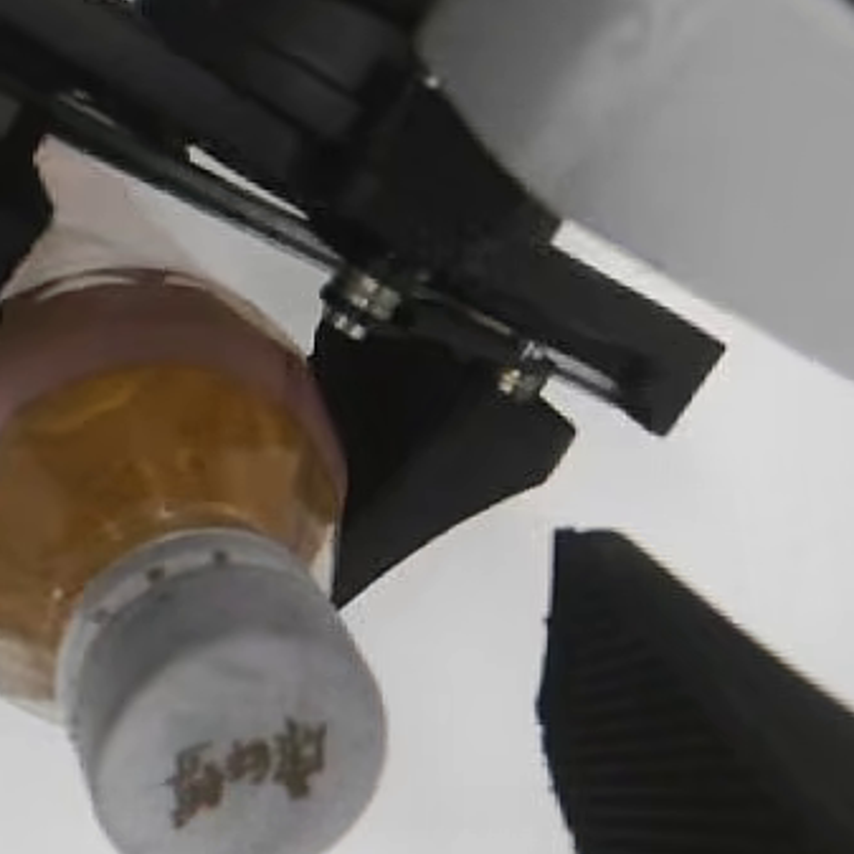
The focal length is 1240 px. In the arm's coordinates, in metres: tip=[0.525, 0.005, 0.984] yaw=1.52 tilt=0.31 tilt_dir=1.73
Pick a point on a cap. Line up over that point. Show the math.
Cap: pixel (221, 698)
Going straight down, the gripper lands at: (239, 636)
Gap right in the image ≈ -0.004 m
Gap up in the image ≈ -0.002 m
Image right, in the arm's axes = (cos(yaw), sin(yaw)) = (cos(1.52), sin(1.52)) = (0.051, 0.999)
Image up, in the arm's axes = (-sin(yaw), cos(yaw)) = (-0.999, 0.051)
Move = gap right × image right + gap up × image up = -0.004 × (0.051, 0.999) + (-0.002) × (-0.999, 0.051) = (0.002, -0.004) m
New position = tip + move = (0.525, 0.005) + (0.002, -0.004) = (0.527, 0.001) m
Length of the move = √(0.002² + (-0.004)²) = 0.004 m
Lined up before moving (within 0.02 m)? 0.004 < 0.02, so yes
